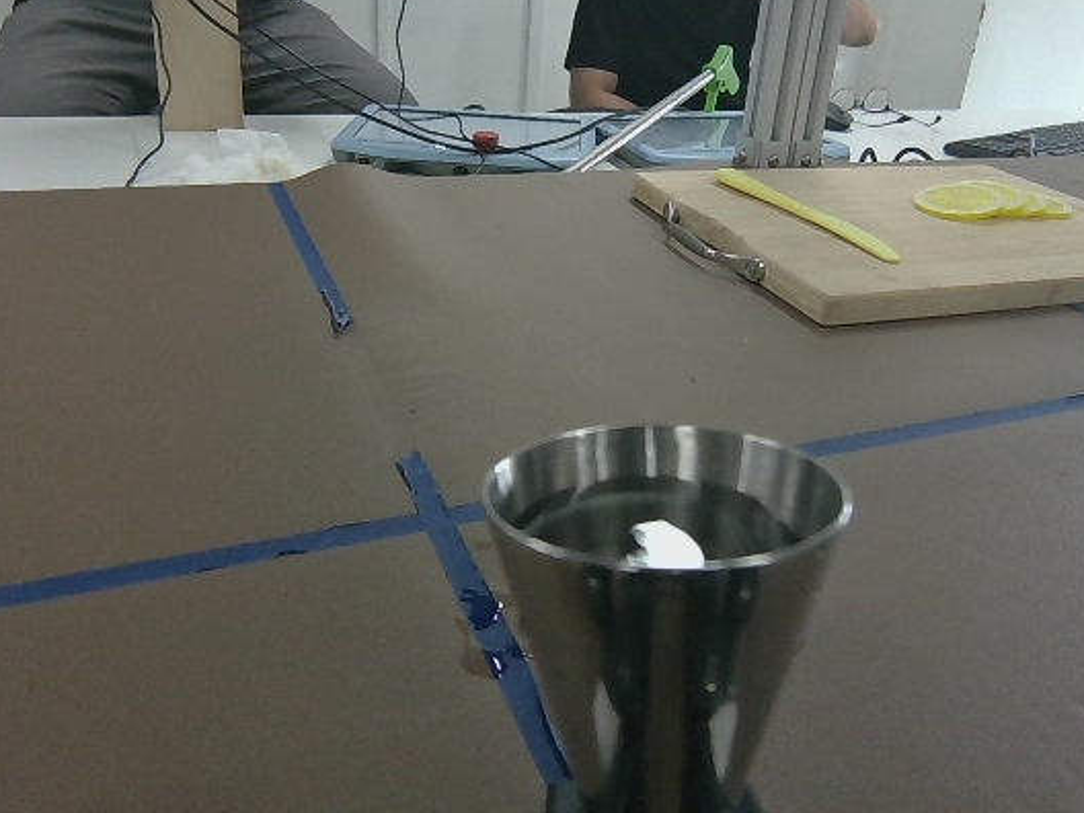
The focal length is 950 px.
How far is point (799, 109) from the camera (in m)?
0.757
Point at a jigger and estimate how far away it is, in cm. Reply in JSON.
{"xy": [668, 594], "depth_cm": 10.8}
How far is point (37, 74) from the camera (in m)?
1.230
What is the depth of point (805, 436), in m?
0.385
